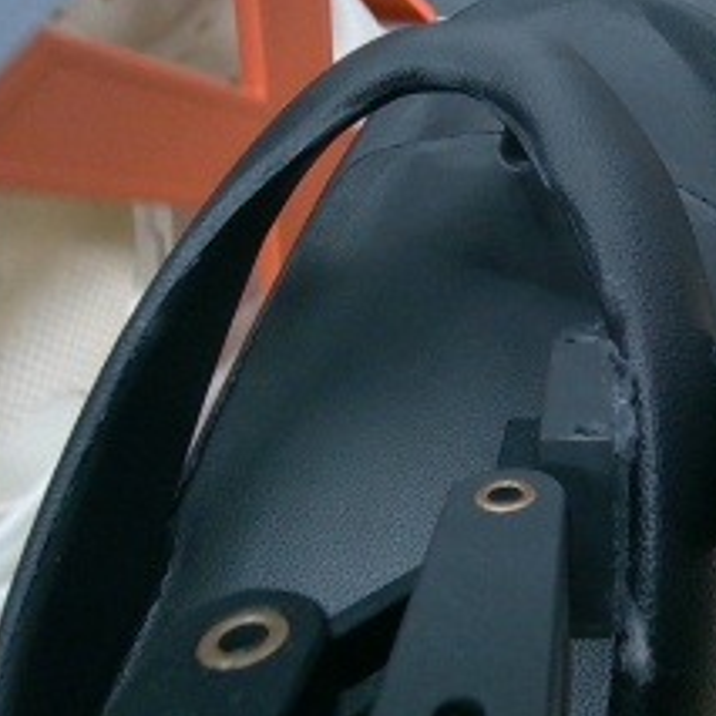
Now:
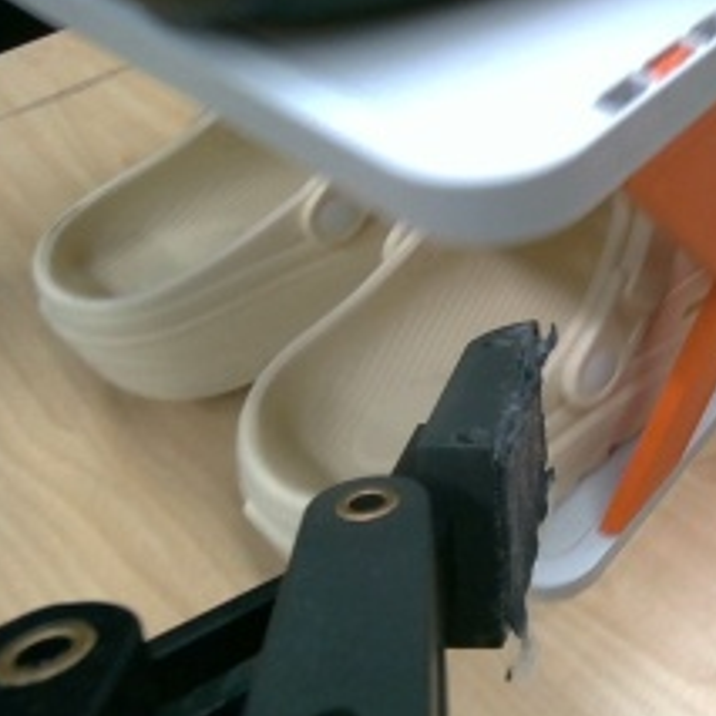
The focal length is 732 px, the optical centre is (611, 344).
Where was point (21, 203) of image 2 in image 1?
out of view
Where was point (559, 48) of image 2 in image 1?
out of view
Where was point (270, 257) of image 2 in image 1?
out of view
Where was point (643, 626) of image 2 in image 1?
hidden
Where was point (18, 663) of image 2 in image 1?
on the gripper
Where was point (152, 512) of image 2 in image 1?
out of view
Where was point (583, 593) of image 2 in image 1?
hidden
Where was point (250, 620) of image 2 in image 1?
on the gripper
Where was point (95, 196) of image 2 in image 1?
out of view
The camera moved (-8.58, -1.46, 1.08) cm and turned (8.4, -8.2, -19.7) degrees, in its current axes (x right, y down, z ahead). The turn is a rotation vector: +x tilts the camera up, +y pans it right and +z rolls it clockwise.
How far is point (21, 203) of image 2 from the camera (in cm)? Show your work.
In image 1: out of view, so can't triangulate
Estimated depth: about 36.6 cm
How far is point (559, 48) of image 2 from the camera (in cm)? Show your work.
In image 1: out of view, so can't triangulate
Estimated depth: about 13.2 cm
